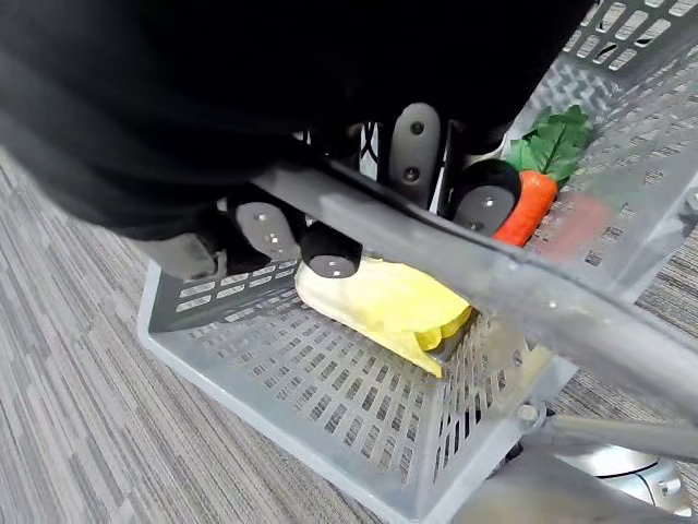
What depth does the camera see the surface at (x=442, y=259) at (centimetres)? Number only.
7.1
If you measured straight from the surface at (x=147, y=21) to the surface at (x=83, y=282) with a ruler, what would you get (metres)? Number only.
1.125
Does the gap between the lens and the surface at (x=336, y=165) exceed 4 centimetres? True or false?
True
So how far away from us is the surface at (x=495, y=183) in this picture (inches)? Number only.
2.9
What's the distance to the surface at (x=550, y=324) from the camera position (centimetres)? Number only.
6.4
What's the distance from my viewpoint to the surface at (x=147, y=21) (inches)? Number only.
1.6
